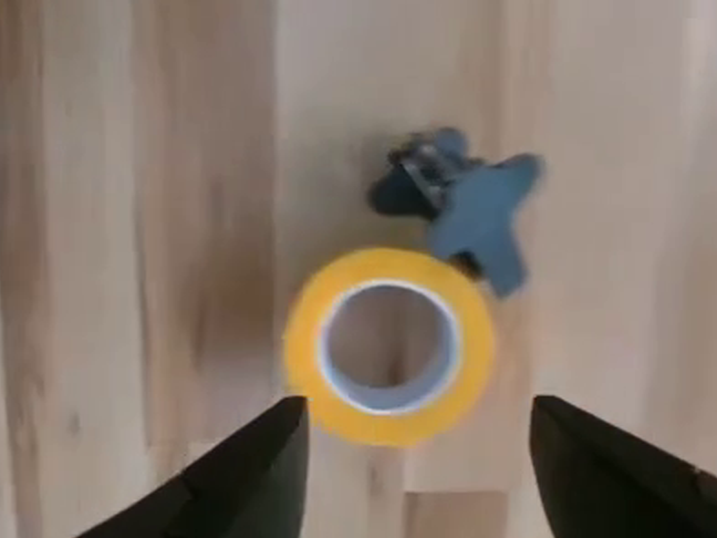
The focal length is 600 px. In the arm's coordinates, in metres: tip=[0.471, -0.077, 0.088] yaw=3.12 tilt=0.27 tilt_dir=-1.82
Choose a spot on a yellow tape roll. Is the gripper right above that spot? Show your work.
Yellow tape roll: at (391, 420)
Going straight down, the gripper lands at: (390, 347)
Offset right in the image ~ -0.002 m
Offset up in the image ~ -0.019 m
Image right, in the arm's axes = (cos(yaw), sin(yaw)) = (cos(3.12), sin(3.12)) = (-1.000, 0.022)
Image up, in the arm's axes = (-sin(yaw), cos(yaw)) = (-0.022, -1.000)
Move = offset right * image right + offset up * image up = -0.002 * (-1.000, 0.022) + (-0.019) * (-0.022, -1.000) = (0.002, 0.019) m
New position = tip + move = (0.471, -0.077) + (0.002, 0.019) = (0.473, -0.058) m
Distance to move = sqrt(0.002**2 + 0.019**2) = 0.019 m
Lined up (within 0.02 m)? 0.019 < 0.02, so yes
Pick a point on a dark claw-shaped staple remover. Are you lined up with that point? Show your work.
Dark claw-shaped staple remover: at (469, 212)
Going straight down, the gripper lands at: (390, 347)
Offset right in the image ~ 0.016 m
Offset up in the image ~ 0.041 m
Image right, in the arm's axes = (cos(yaw), sin(yaw)) = (cos(3.12), sin(3.12)) = (-1.000, 0.022)
Image up, in the arm's axes = (-sin(yaw), cos(yaw)) = (-0.022, -1.000)
Move = offset right * image right + offset up * image up = 0.016 * (-1.000, 0.022) + 0.041 * (-0.022, -1.000) = (-0.017, -0.041) m
New position = tip + move = (0.471, -0.077) + (-0.017, -0.041) = (0.454, -0.118) m
Distance to move = sqrt((-0.017)**2 + (-0.041)**2) = 0.044 m
Lined up (within 0.02 m)? 0.044 >= 0.02, so no
